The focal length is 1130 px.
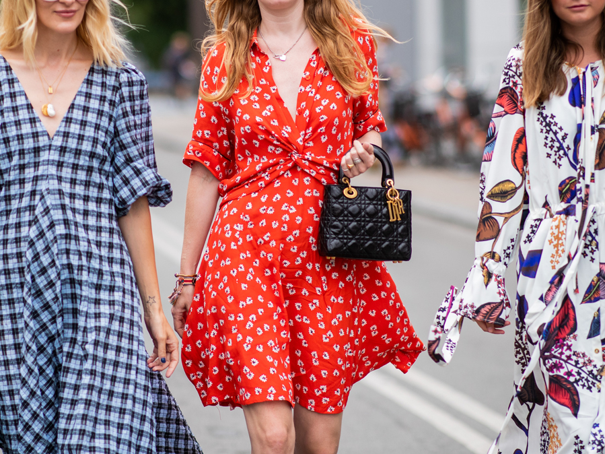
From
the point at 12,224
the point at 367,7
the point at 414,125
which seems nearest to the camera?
the point at 12,224

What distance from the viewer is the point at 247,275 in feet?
10.2

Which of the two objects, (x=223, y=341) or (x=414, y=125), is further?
(x=414, y=125)

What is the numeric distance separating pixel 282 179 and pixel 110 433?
33.0 inches

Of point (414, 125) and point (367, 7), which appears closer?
point (367, 7)

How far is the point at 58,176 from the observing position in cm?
296

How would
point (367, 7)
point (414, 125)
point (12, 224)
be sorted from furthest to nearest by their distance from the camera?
point (414, 125), point (367, 7), point (12, 224)

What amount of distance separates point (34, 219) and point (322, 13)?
1.05 meters

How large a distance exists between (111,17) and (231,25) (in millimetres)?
364

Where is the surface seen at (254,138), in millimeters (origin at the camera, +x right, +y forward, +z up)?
(-137, 3184, 251)

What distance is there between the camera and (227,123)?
3.28m

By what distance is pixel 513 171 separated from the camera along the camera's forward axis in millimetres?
3213

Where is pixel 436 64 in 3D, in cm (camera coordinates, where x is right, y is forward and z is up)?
(245, 2067, 298)

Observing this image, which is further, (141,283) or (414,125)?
(414,125)

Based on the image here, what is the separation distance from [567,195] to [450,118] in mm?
12615

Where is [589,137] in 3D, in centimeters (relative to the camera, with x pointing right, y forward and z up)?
(78, 311, 25)

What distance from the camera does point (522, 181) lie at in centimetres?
322

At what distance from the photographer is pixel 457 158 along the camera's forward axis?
15.6 metres

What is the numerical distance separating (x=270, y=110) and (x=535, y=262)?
2.79 ft

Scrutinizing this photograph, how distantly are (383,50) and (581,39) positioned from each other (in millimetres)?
14019

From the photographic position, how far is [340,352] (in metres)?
3.17

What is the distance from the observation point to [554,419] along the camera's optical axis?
10.2 ft

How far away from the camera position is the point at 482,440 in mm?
4962
